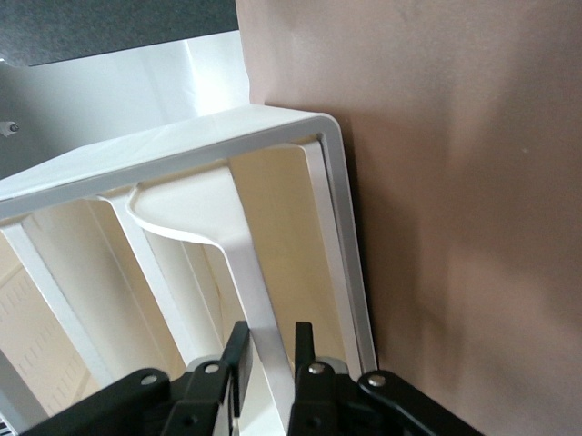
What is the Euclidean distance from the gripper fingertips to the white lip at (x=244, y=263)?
4.7 cm
